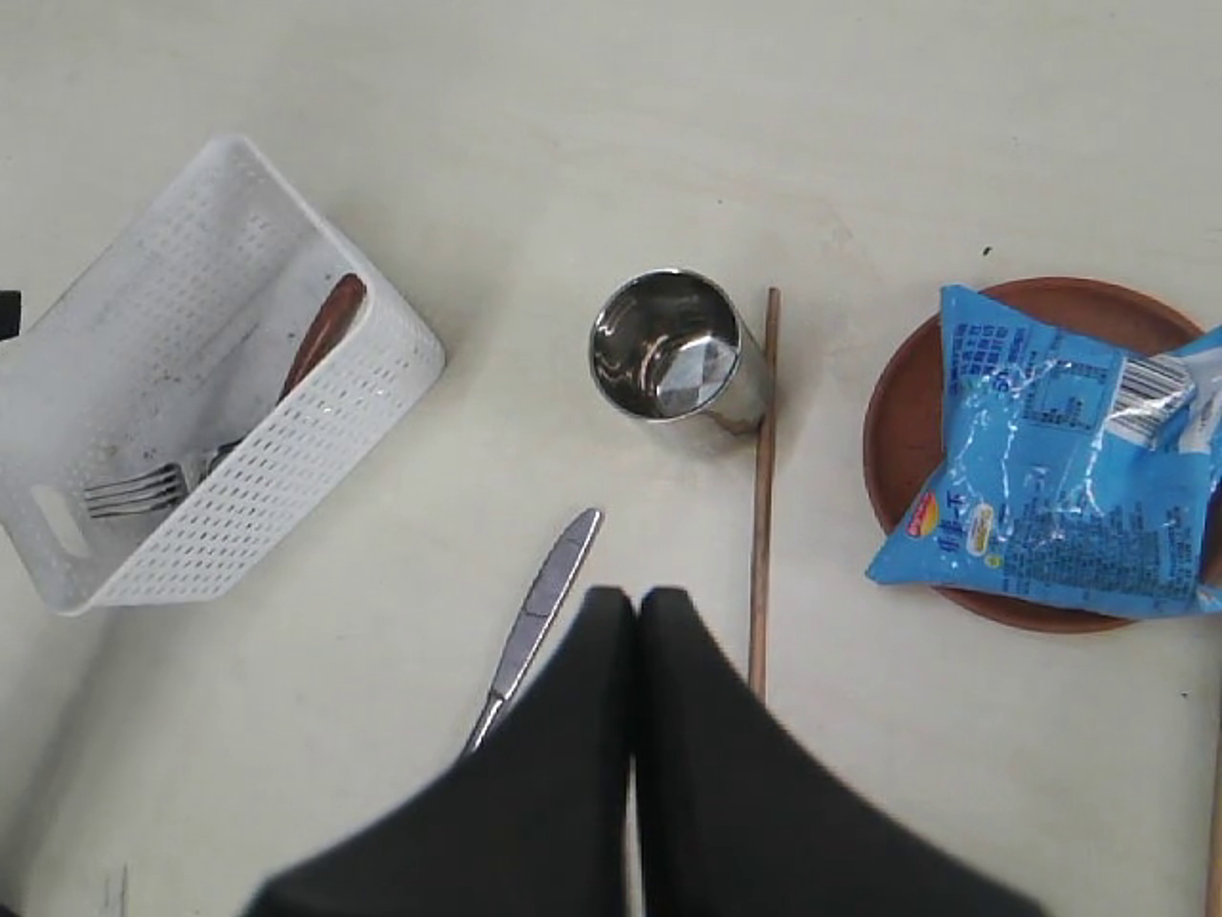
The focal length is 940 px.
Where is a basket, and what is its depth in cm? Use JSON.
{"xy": [289, 480], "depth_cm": 47.8}
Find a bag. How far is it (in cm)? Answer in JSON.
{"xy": [1060, 457], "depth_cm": 35.1}
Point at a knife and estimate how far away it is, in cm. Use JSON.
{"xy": [545, 602], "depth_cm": 46.2}
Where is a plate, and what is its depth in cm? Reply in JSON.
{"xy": [907, 411], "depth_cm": 41.6}
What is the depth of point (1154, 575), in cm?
33.3
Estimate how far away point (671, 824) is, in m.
0.073
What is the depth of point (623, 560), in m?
0.456
